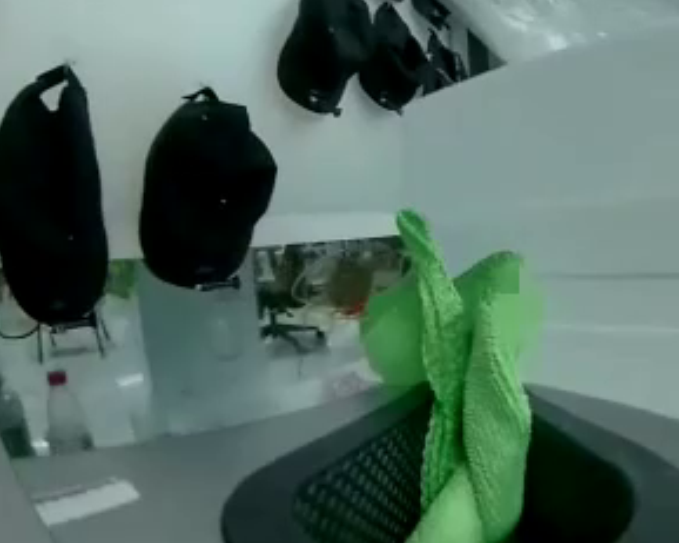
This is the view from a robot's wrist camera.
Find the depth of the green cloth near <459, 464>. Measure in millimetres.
Roughly 84 millimetres.
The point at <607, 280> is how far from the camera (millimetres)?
Roughly 82 millimetres.
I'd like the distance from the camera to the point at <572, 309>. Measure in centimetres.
Roughly 9.2 centimetres.
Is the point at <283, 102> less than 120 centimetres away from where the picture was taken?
Yes.
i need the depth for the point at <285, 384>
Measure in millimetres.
Roughly 754 millimetres.
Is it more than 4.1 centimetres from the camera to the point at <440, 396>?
Yes.
